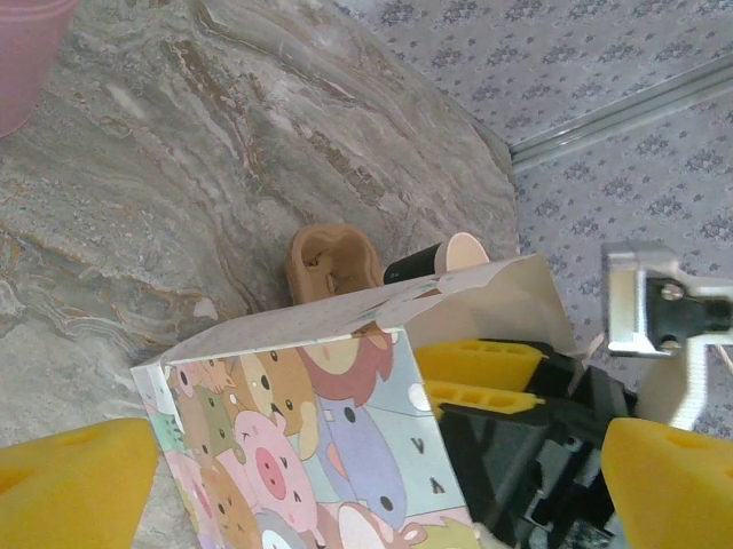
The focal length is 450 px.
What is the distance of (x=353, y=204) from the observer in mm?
530

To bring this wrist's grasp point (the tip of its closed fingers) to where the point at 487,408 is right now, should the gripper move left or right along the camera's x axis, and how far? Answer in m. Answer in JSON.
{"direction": "right", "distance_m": 0.042}

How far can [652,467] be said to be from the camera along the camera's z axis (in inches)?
3.04

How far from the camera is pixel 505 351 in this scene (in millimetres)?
223

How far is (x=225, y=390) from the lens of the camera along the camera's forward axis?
0.750 feet

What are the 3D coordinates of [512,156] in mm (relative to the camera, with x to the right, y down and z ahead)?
(293, -249, 936)

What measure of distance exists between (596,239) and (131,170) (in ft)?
2.464

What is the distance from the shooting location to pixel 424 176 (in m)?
0.648

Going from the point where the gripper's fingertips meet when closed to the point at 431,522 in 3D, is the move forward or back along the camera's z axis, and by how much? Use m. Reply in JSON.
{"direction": "forward", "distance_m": 0.058}

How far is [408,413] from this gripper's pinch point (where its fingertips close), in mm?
55

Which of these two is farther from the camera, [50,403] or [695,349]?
[50,403]

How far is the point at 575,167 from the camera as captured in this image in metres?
0.864

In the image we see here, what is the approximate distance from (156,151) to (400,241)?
0.999ft

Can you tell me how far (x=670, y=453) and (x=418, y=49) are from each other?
0.716 metres

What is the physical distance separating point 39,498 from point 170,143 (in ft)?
1.210

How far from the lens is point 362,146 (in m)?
0.561

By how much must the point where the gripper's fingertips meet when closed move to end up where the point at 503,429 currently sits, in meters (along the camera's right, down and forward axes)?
(0.045, 0.019, 0.064)

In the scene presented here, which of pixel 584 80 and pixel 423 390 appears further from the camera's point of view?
pixel 584 80

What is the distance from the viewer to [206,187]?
0.397m

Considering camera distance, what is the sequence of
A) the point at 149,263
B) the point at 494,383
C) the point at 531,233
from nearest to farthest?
the point at 494,383 → the point at 149,263 → the point at 531,233

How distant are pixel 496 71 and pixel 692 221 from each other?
394 millimetres

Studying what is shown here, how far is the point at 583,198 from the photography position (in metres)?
0.841

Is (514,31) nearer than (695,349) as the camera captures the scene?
No

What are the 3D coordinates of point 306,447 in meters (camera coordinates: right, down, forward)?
(-0.028, 0.073, 0.191)

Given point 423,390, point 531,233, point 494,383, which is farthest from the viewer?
point 531,233

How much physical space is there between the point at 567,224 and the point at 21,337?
835mm

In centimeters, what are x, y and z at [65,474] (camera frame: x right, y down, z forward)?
(-4.7, 3.1, 6.8)
